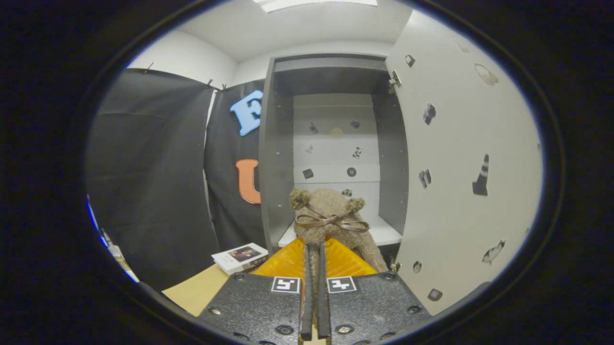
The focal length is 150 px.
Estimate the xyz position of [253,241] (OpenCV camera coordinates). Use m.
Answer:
(-0.350, 0.467, 0.801)

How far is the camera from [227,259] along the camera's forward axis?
1.613 ft

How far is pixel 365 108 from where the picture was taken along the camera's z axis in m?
0.586

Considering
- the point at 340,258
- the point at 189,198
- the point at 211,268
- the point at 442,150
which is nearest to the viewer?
the point at 340,258

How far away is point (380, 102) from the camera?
0.493 meters

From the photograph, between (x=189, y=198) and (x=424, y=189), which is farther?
(x=189, y=198)

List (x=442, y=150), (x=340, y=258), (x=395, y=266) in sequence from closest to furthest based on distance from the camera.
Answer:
(x=340, y=258) < (x=442, y=150) < (x=395, y=266)

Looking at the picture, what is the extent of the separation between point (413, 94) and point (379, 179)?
16.12 inches

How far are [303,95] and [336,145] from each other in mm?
314

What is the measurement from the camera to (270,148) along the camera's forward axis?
360 millimetres

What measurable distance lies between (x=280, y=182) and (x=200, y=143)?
792mm

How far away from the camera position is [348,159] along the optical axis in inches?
23.47

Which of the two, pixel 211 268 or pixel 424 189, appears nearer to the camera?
pixel 424 189

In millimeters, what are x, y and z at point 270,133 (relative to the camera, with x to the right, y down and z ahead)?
(-100, -112, 356)

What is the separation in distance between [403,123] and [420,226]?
0.307m

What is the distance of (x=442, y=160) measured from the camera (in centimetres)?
19.2

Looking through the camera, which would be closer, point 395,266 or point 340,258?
point 340,258

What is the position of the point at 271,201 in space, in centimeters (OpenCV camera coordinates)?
(-9.5, 7.4, 35.3)

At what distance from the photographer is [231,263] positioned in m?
0.470

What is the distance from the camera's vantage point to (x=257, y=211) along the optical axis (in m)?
0.809

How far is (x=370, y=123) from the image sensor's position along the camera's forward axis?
23.02 inches

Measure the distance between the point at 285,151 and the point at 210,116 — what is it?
0.847 metres

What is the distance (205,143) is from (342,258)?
110.7cm
